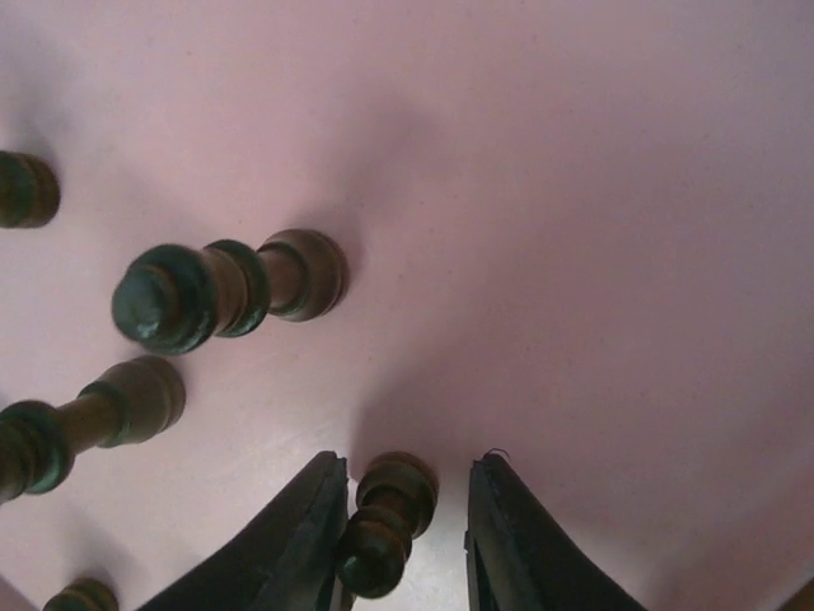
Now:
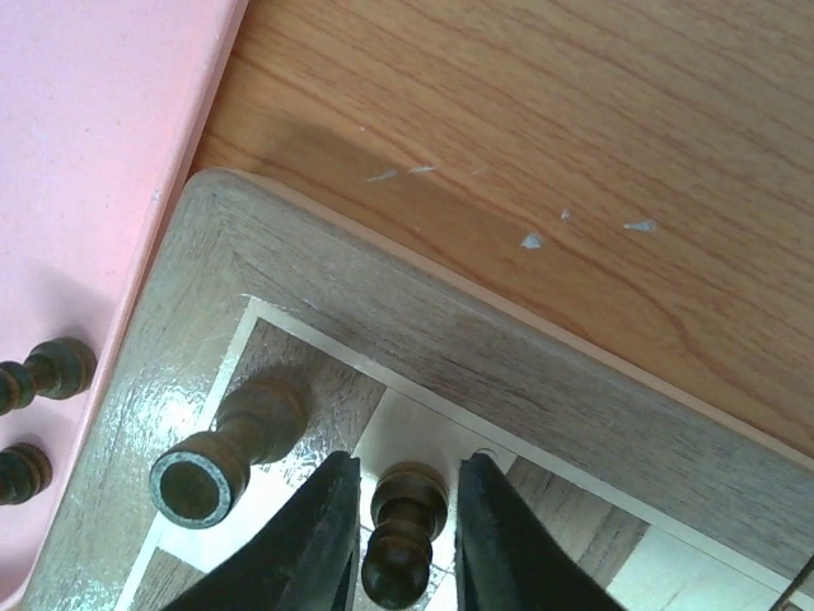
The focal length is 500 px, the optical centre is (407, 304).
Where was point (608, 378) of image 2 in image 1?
moved
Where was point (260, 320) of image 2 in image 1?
out of view
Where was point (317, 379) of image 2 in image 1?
moved
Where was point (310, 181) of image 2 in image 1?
out of view
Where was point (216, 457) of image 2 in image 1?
on the gripper
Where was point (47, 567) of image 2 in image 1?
out of view
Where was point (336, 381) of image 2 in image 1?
moved
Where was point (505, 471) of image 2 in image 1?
on the gripper
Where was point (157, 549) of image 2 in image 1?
out of view
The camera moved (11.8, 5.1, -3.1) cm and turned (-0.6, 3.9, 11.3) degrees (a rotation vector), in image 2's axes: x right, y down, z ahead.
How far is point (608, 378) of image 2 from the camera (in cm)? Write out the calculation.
Same point in image 1: it moved, so can't triangulate
Depth ≈ 9.5 cm
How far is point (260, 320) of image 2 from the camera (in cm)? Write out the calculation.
Same point in image 1: out of view, so can't triangulate
Depth ≈ 10.2 cm
